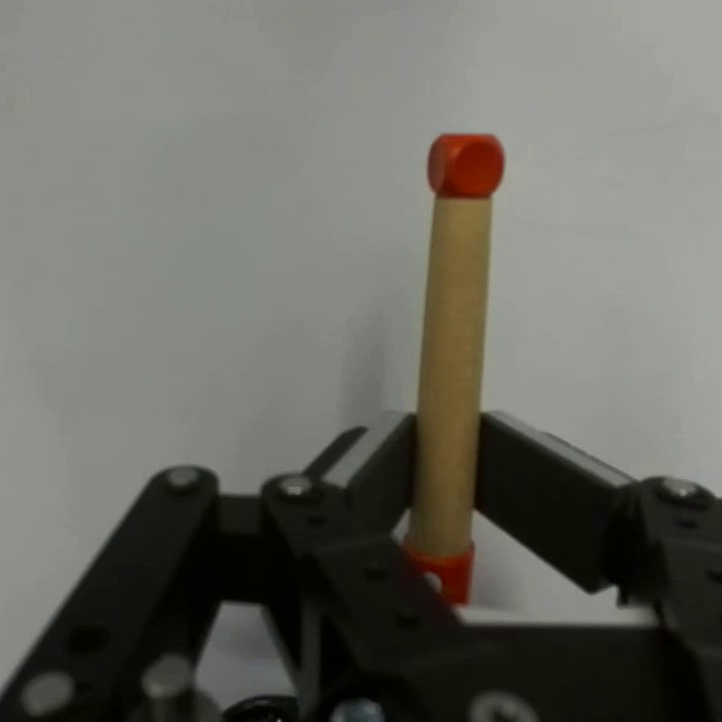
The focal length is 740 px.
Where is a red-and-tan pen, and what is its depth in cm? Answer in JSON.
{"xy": [452, 365], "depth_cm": 14.8}
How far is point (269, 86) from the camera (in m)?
0.18
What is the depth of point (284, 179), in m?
0.19
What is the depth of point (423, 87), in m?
0.17
